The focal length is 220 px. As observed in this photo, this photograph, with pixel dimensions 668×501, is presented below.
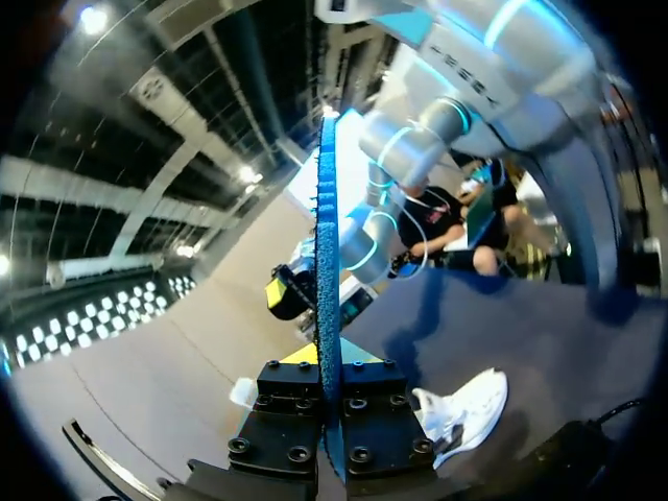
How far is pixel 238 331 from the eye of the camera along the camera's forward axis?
2514 mm

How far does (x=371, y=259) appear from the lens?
0.551 m

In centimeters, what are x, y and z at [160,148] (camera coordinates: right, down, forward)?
(-342.9, -214.3, 302.6)

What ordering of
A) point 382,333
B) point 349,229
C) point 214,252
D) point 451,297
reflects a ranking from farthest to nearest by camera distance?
point 214,252
point 382,333
point 451,297
point 349,229

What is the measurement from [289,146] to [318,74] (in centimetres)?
231.1

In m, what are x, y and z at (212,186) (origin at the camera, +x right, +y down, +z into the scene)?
(-3.420, -1.995, 5.460)

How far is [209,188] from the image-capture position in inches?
213.29

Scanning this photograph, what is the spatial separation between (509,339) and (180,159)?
214.83 inches

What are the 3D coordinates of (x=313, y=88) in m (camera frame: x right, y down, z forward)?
(-0.493, -4.604, 4.777)

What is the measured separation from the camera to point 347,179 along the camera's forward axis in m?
1.910

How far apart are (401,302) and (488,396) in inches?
26.65

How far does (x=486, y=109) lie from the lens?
0.326m

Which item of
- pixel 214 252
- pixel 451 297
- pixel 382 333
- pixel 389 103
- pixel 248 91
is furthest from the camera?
pixel 214 252

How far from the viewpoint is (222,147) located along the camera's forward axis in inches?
174.19

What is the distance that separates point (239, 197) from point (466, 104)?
23.050 ft

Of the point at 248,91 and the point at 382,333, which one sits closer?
the point at 382,333

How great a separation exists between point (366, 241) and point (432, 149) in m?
0.276

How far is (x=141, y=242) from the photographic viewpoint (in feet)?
14.636

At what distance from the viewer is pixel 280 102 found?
4.507 meters

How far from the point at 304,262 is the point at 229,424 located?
86.92 inches

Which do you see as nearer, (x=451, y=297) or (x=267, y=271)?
(x=451, y=297)

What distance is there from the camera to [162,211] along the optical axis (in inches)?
167.15
